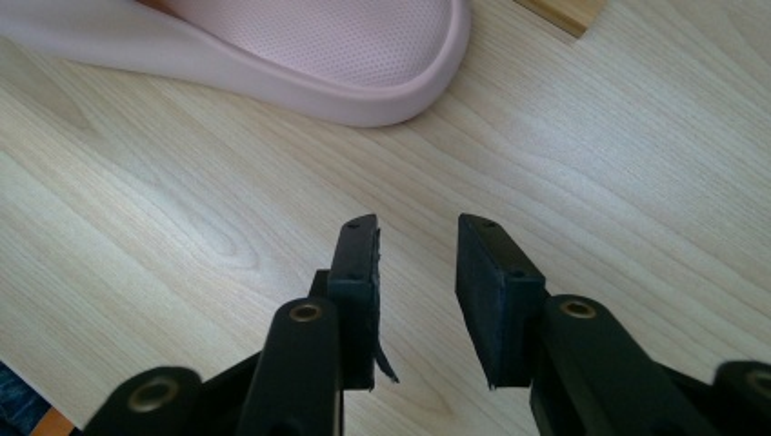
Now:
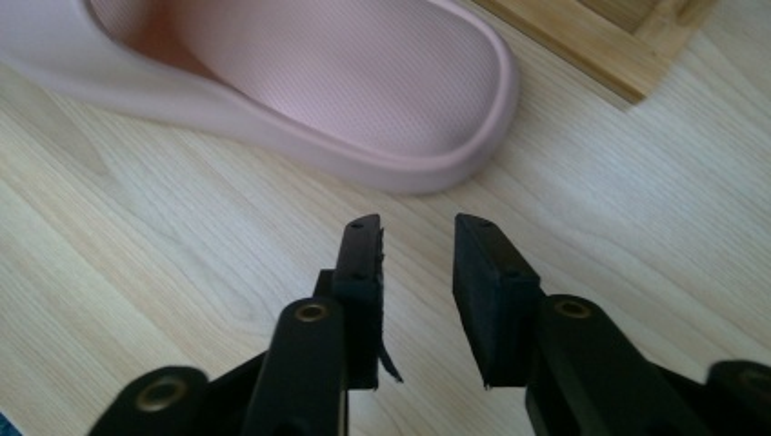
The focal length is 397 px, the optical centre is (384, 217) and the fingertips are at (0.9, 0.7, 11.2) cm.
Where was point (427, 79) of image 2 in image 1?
[385, 12]
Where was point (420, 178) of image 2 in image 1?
[384, 109]
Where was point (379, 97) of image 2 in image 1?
[341, 31]
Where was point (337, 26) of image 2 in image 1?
out of view
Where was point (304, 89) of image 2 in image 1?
[272, 29]
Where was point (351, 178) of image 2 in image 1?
[321, 117]
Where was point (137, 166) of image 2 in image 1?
[117, 118]
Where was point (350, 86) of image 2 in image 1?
[314, 23]
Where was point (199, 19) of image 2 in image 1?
out of view
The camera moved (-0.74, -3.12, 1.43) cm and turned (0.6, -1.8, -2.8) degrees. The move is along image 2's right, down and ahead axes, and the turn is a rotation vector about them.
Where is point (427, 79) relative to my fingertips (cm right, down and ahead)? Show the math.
In image 1: (385, 12)
Lens distortion: small
Without the rotation = (385, 12) rotated by (-0.6, 1.8, 2.8) degrees = (407, 18)
Parallax in y = 18 - 79 = -61 px
Pixels from centre = 18 - 217 = -199 px
Depth = (focal length · move down - pixels from centre · move ahead) / parallax = (397 · (-3.12) - (-199) · 1.43) / (-61) = (-1238.64 - (-284.57)) / (-61) = -954.07 / (-61) = 15.6 cm
Right of the camera = (x - centre x) · depth / focal length = (427 - 384) · 15.6 / 397 = 1.7 cm
Down from the camera = (y - centre y) · depth / focal length = (79 - 217) · 15.6 / 397 = -5.4 cm
From the fingertips = (right, down, depth) - fingertips = (1.7, -5.4, 15.6) - (0.9, 0.7, 11.2) = (0.8, -6.1, 4.4) cm
If I closed now, would that point be between the fingertips? no
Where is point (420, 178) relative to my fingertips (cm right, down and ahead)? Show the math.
In image 1: (384, 109)
Lens distortion: small
Without the rotation = (384, 109) rotated by (-0.6, 1.8, 2.8) degrees = (402, 114)
Parallax in y = 114 - 178 = -64 px
Pixels from centre = 114 - 217 = -103 px
Depth = (focal length · move down - pixels from centre · move ahead) / parallax = (397 · (-3.12) - (-103) · 1.43) / (-64) = (-1238.64 - (-147.29)) / (-64) = -1091.35 / (-64) = 17.1 cm
Right of the camera = (x - centre x) · depth / focal length = (420 - 384) · 17.1 / 397 = 1.6 cm
Down from the camera = (y - centre y) · depth / focal length = (178 - 217) · 17.1 / 397 = -1.7 cm
From the fingertips = (right, down, depth) - fingertips = (1.6, -1.7, 17.1) - (0.9, 0.7, 11.2) = (0.7, -2.4, 5.9) cm
If I closed now, would that point be between the fingertips? no
